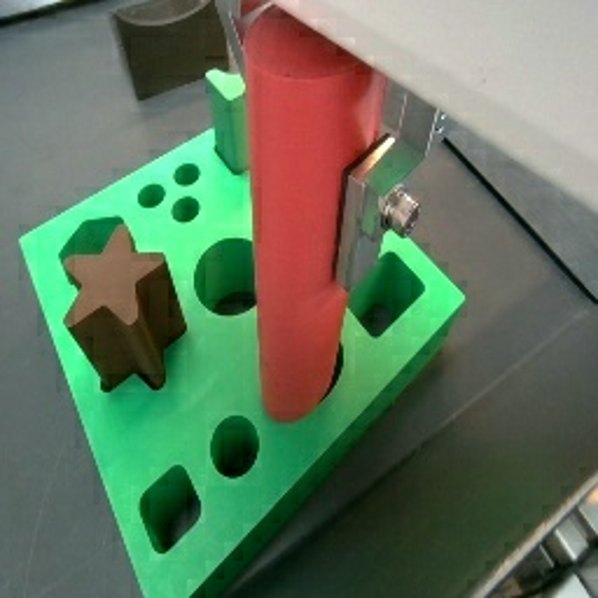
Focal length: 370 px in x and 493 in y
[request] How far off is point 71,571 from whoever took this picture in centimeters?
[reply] approximately 21.8 cm
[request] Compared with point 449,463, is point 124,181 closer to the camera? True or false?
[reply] false
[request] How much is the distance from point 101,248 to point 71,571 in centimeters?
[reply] approximately 17.3 cm
